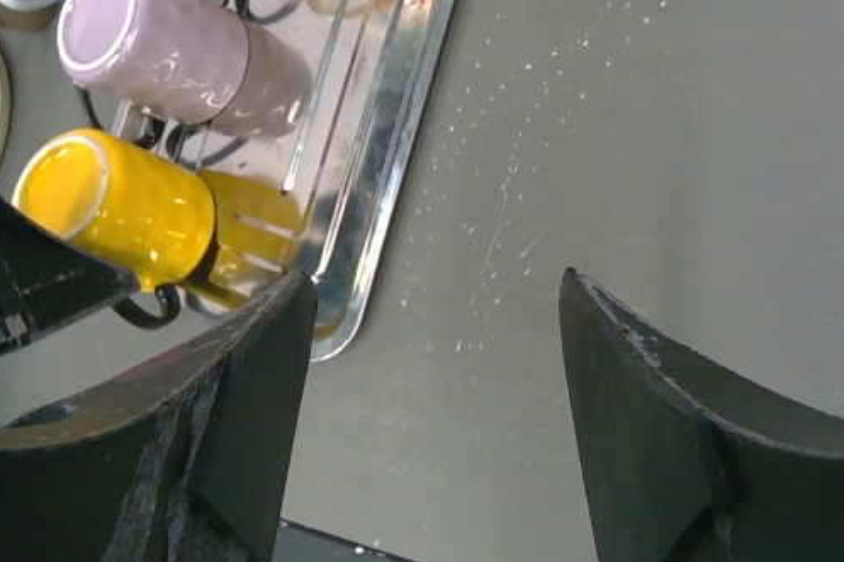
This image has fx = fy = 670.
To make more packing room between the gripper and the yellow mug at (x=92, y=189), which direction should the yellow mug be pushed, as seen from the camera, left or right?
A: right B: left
B
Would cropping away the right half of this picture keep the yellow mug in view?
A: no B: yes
B
